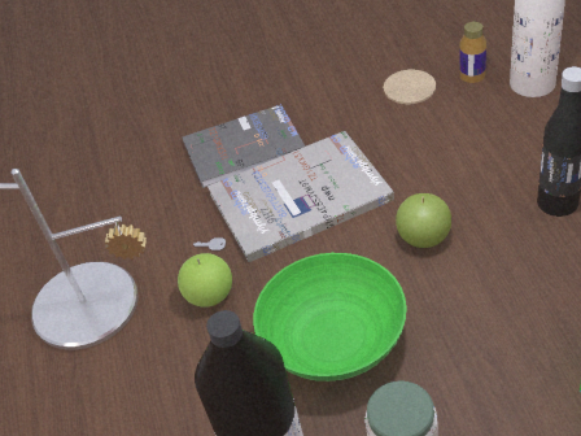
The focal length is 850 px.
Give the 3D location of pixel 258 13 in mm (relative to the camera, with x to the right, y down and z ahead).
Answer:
(-61, -399, 1673)

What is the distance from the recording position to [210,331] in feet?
2.497

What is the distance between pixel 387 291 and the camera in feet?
3.652

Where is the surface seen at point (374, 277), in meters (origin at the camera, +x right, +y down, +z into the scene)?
(0.112, 0.079, 1.128)

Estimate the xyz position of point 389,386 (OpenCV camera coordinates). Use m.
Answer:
(0.108, 0.182, 0.911)

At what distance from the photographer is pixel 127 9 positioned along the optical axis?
1.746 metres

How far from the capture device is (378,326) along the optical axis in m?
1.107

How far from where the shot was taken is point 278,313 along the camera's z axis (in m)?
1.128

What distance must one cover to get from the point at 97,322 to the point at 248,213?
0.269 metres

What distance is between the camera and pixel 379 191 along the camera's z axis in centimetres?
126.6

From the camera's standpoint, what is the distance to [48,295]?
4.009 feet

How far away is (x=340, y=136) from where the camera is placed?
1363 mm

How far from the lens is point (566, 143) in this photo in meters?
1.106
